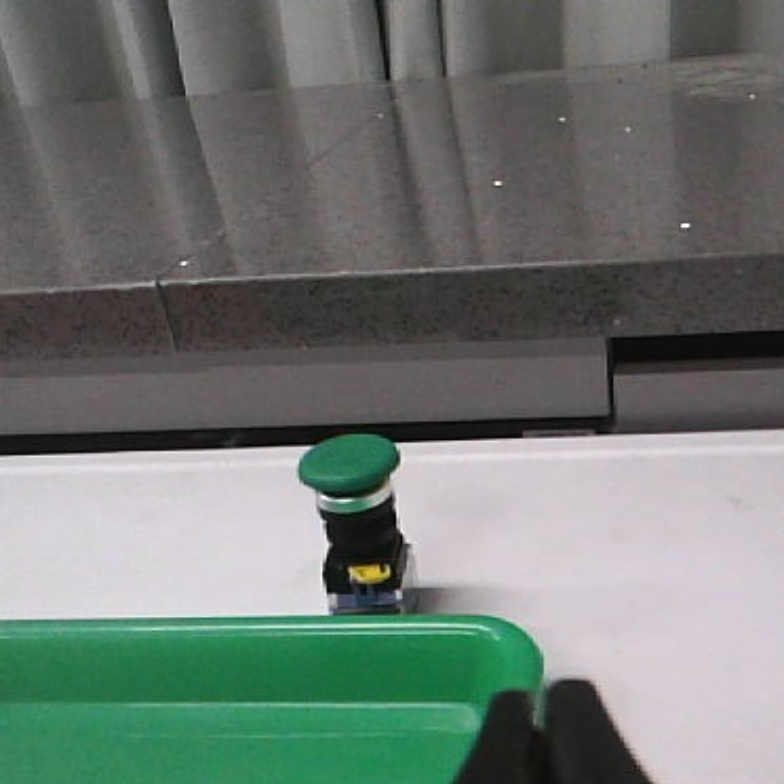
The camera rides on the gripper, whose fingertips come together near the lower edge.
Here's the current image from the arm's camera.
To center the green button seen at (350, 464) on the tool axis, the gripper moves 7.3 centimetres to the left and 5.9 centimetres down.
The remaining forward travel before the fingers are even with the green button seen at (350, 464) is 26.6 centimetres.
